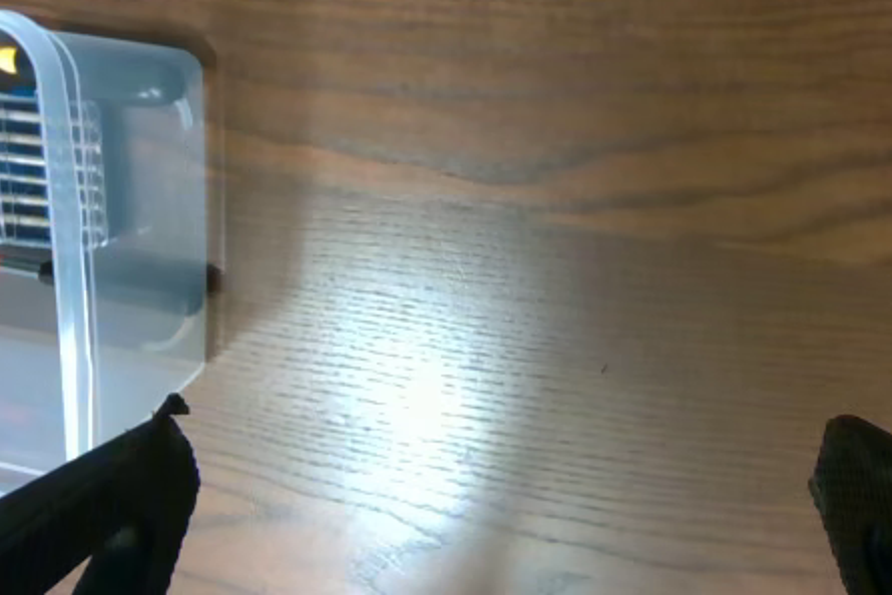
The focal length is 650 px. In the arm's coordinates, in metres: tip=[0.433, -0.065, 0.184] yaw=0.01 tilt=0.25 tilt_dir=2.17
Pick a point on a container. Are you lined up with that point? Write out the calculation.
Container: at (21, 365)
Going straight down, the gripper lands at: (565, 213)
Error right in the picture ~ -0.297 m
Error up in the picture ~ -0.096 m
Picture right, in the arm's axes = (cos(yaw), sin(yaw)) = (cos(0.01), sin(0.01)) = (1.000, 0.010)
Picture up, in the arm's axes = (-sin(yaw), cos(yaw)) = (-0.010, 1.000)
Move = error right * picture right + error up * picture up = -0.297 * (1.000, 0.010) + (-0.096) * (-0.010, 1.000) = (-0.296, -0.099) m
Goal = tip + move = (0.433, -0.065) + (-0.296, -0.099) = (0.137, -0.164) m
Distance to move = sqrt((-0.296)**2 + (-0.099)**2) = 0.312 m
Lined up (within 0.02 m)? 0.312 >= 0.02, so no
